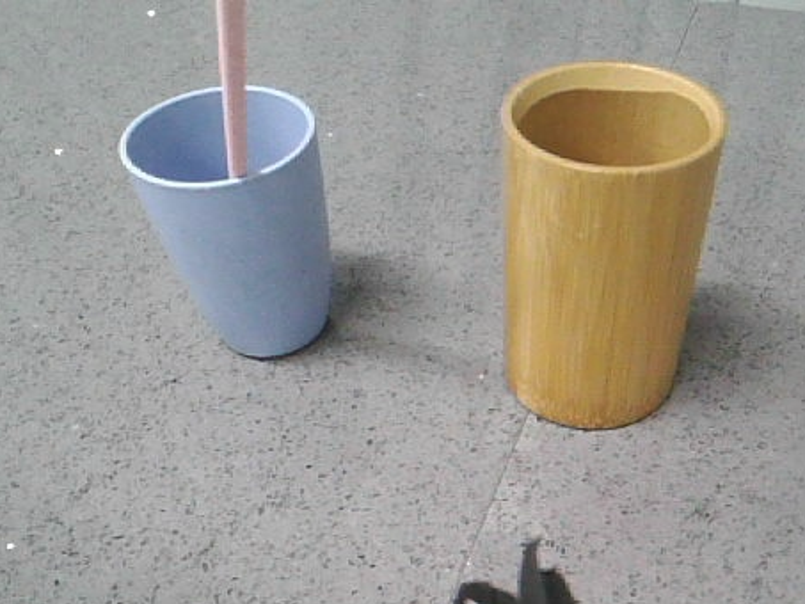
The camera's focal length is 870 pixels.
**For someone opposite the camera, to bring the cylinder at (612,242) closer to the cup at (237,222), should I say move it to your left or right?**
right

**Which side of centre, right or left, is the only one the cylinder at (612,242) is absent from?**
left

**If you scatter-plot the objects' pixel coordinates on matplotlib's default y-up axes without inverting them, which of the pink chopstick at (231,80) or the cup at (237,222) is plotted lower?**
the pink chopstick

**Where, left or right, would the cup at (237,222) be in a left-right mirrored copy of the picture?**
right

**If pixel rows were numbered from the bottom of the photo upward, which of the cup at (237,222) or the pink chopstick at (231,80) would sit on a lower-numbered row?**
the cup

